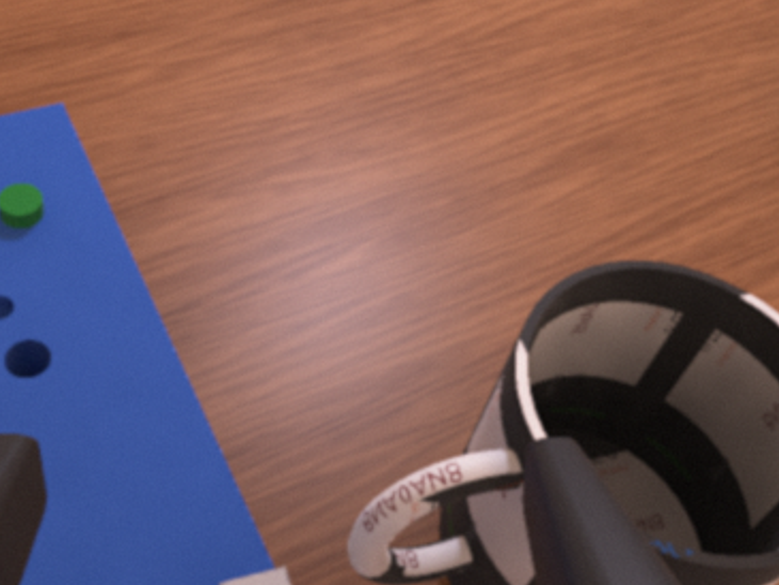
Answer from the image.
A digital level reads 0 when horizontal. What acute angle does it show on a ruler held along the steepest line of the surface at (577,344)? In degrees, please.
90
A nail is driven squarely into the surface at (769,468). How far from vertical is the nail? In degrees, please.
90
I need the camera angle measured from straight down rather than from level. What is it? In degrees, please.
39
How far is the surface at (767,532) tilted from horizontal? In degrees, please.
90
